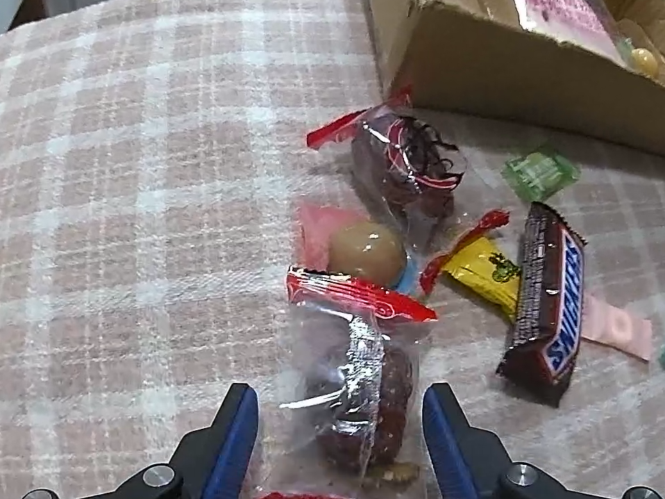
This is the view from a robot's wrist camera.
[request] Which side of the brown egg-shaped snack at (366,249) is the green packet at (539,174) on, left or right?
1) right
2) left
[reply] 1
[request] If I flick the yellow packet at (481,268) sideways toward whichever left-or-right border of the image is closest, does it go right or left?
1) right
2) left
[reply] 1
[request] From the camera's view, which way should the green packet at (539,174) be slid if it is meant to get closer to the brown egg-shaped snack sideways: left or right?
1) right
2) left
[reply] 2
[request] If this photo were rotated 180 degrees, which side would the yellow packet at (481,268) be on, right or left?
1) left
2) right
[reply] 1
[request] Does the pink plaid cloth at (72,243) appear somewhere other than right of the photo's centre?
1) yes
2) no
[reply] 1
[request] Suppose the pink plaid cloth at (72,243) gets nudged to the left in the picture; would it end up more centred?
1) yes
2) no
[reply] 2
